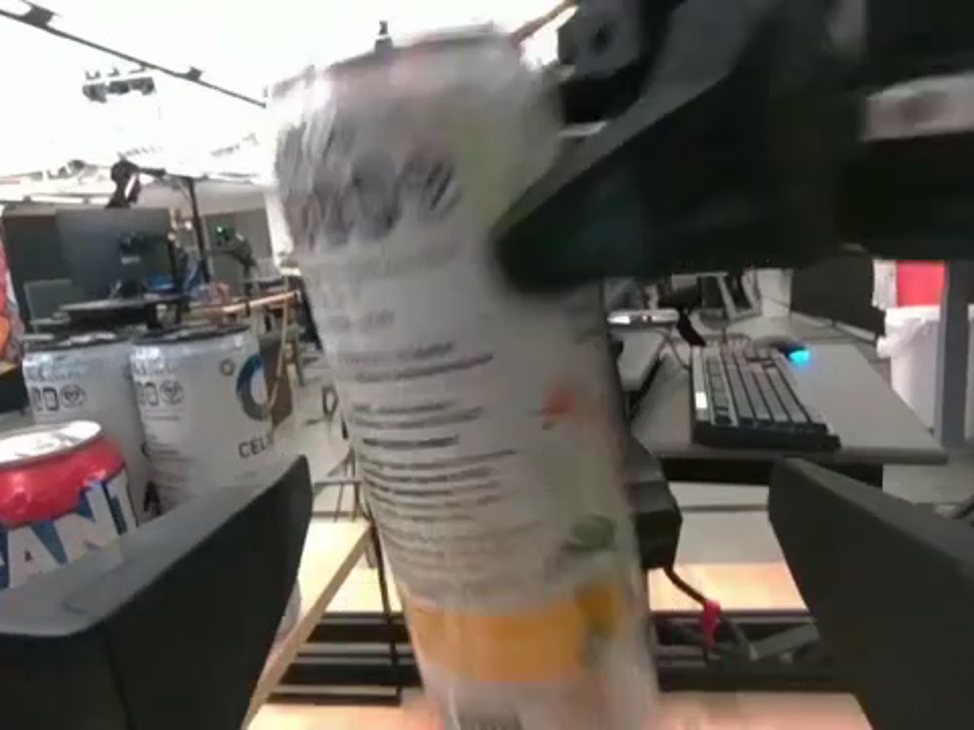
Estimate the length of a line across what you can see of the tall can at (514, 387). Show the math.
True span ~ 5.5 cm
Opposite edges: (348, 426), (609, 366)
Span in the image = sqrt((609 - 348)**2 + (426 - 366)**2) = 268 px
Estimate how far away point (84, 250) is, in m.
3.53
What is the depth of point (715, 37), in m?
0.13
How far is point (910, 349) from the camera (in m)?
2.99
